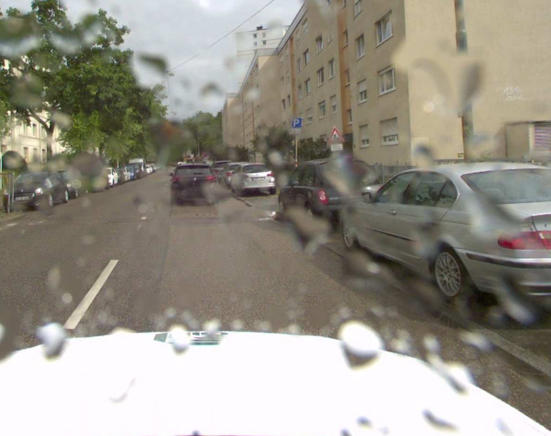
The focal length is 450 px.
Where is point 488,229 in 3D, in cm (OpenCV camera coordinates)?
(187, 7, 468)

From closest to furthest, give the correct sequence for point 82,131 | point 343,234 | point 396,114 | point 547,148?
point 343,234, point 547,148, point 396,114, point 82,131

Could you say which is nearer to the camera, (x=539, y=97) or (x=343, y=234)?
(x=343, y=234)

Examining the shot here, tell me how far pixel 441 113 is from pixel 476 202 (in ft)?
65.0

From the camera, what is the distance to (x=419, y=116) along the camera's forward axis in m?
23.2

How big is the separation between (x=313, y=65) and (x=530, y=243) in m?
38.7

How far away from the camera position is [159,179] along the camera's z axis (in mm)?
15376

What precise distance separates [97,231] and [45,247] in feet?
6.70

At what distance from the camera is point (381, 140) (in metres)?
27.1

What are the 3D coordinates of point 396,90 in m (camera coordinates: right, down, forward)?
(5.95, -6.52, 24.40)

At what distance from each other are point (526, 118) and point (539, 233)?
22100 mm

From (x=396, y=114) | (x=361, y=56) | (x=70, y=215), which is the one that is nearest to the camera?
(x=70, y=215)

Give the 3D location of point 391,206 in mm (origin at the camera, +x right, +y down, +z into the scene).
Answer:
(1431, -178, 6372)

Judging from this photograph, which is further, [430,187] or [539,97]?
[539,97]

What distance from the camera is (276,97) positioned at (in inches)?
2324

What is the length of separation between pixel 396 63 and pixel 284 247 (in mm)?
18992

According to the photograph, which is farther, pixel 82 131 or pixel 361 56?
pixel 82 131

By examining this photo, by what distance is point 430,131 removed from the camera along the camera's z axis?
2333cm

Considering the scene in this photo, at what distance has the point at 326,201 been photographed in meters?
9.70

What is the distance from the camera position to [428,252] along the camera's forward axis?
5639 millimetres

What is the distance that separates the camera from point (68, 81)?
26911 mm

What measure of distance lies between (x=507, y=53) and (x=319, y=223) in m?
18.1

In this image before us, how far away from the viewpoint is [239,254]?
7653 millimetres
